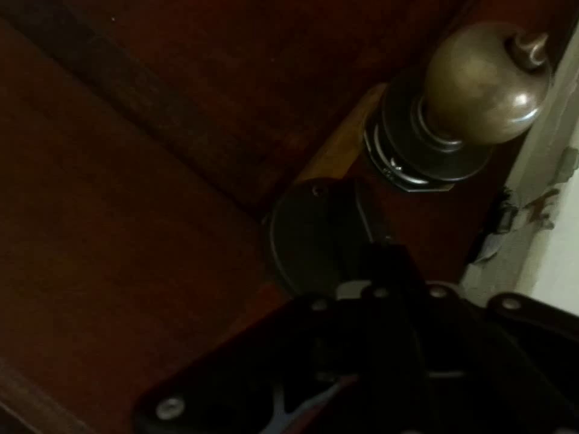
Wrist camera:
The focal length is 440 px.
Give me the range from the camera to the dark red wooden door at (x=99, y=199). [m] 0.174
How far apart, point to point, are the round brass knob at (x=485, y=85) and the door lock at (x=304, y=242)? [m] 0.097
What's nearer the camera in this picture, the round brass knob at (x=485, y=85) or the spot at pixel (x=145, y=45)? round brass knob at (x=485, y=85)
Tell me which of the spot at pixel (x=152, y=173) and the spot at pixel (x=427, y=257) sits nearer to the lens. spot at pixel (x=152, y=173)
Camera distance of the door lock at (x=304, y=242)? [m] 0.182
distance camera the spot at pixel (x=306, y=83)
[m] 0.250
